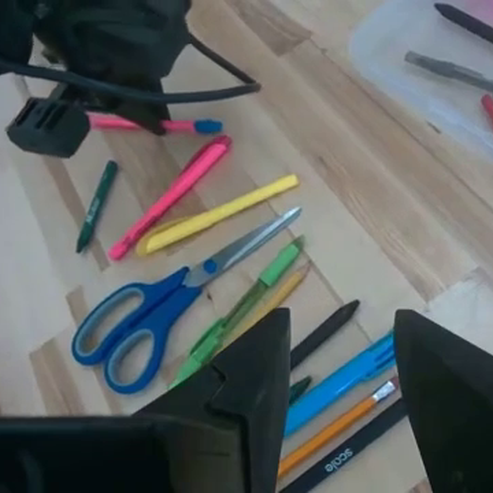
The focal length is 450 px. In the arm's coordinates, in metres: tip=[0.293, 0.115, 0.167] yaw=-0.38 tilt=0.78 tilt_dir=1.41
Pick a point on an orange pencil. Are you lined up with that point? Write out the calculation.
Orange pencil: at (359, 411)
Spot straight below the gripper: (381, 393)
Offset right in the picture ≈ -0.013 m
Offset up in the picture ≈ -0.010 m
Picture right, in the arm's axes = (cos(yaw), sin(yaw)) = (cos(-0.38), sin(-0.38)) = (0.929, -0.371)
Picture up, in the arm's axes = (-sin(yaw), cos(yaw)) = (0.371, 0.929)
Move = offset right × picture right + offset up × picture up = -0.013 × (0.929, -0.371) + (-0.010) × (0.371, 0.929) = (-0.016, -0.004) m
Target = tip + move = (0.293, 0.115) + (-0.016, -0.004) = (0.277, 0.111) m
Distance to move = √((-0.016)² + (-0.004)²) = 0.016 m
Lined up (within 0.02 m)? 0.016 < 0.02, so yes
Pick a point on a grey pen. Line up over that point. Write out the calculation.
Grey pen: at (441, 67)
Spot straight below the gripper: (381, 393)
Offset right in the picture ≈ 0.064 m
Offset up in the picture ≈ 0.250 m
Picture right, in the arm's axes = (cos(yaw), sin(yaw)) = (cos(-0.38), sin(-0.38)) = (0.929, -0.371)
Picture up, in the arm's axes = (-sin(yaw), cos(yaw)) = (0.371, 0.929)
Move = offset right × picture right + offset up × picture up = 0.064 × (0.929, -0.371) + 0.250 × (0.371, 0.929) = (0.152, 0.209) m
Target = tip + move = (0.293, 0.115) + (0.152, 0.209) = (0.445, 0.324) m
Distance to move = √(0.152² + 0.209²) = 0.258 m
Lined up already (within 0.02 m)? 0.258 ≥ 0.02, so no
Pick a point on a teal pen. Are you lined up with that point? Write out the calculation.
Teal pen: at (110, 171)
Spot straight below the gripper: (381, 393)
Offset right in the picture ≈ -0.225 m
Offset up in the picture ≈ 0.191 m
Picture right, in the arm's axes = (cos(yaw), sin(yaw)) = (cos(-0.38), sin(-0.38)) = (0.929, -0.371)
Picture up, in the arm's axes = (-sin(yaw), cos(yaw)) = (0.371, 0.929)
Move = offset right × picture right + offset up × picture up = -0.225 × (0.929, -0.371) + 0.191 × (0.371, 0.929) = (-0.138, 0.261) m
Target = tip + move = (0.293, 0.115) + (-0.138, 0.261) = (0.155, 0.376) m
Distance to move = √((-0.138)² + 0.261²) = 0.295 m
Lined up (within 0.02 m)? 0.295 ≥ 0.02, so no
